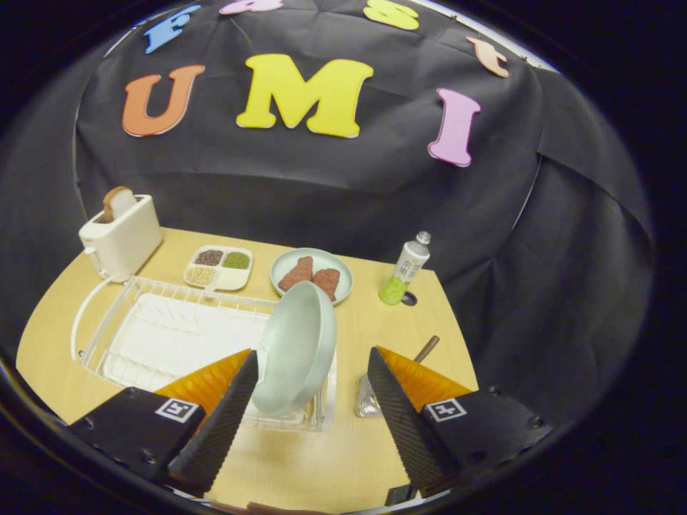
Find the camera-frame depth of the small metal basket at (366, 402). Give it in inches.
~11.5 in.

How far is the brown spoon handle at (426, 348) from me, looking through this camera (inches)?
~11.3 in.

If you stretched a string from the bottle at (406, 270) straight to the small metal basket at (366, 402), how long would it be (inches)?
~12.2 in.

